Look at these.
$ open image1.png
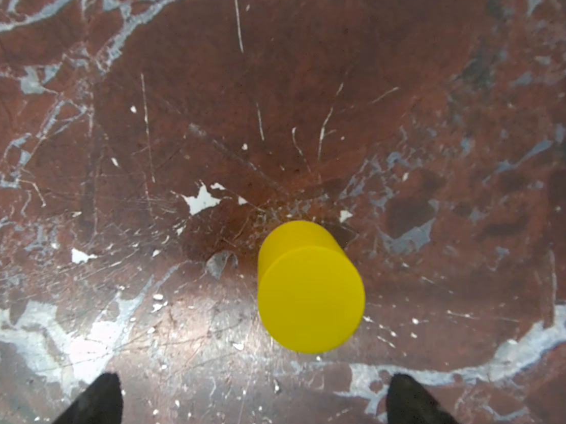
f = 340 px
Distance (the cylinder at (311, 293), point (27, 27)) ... 124 millimeters
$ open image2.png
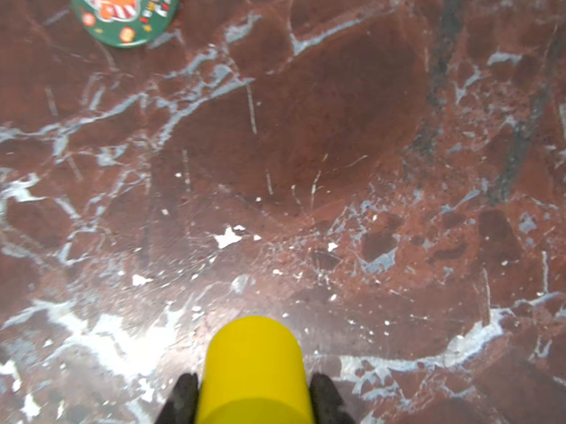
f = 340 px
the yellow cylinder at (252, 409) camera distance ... 79 millimeters
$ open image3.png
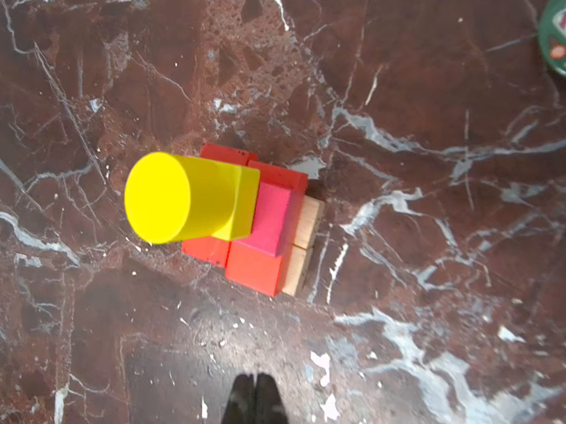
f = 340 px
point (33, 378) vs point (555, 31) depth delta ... 127 millimeters
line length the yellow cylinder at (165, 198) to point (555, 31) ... 173 millimeters
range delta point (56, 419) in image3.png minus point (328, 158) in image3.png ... 79 millimeters
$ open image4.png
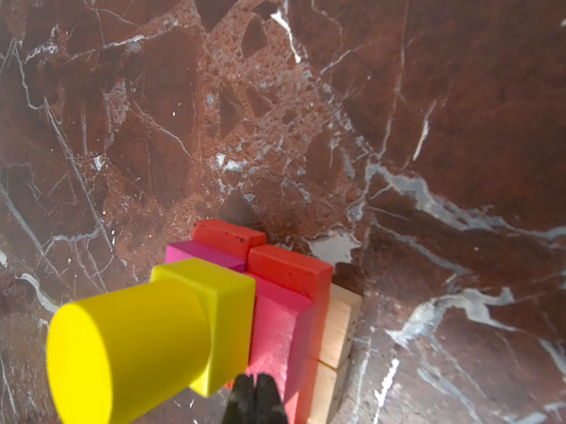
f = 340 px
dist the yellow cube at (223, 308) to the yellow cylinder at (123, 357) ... 31 millimeters
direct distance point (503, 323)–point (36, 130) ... 329 millimeters
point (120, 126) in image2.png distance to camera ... 157 millimeters
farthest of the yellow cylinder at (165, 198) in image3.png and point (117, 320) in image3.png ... Point (117, 320) in image3.png
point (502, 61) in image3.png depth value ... 166 millimeters
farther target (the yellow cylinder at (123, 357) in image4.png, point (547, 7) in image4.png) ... Point (547, 7) in image4.png
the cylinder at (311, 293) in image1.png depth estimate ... 99 millimeters
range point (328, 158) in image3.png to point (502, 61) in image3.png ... 89 millimeters
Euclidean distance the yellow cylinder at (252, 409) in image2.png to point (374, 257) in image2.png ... 113 millimeters
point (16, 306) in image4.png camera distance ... 296 millimeters
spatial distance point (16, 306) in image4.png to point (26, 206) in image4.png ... 88 millimeters
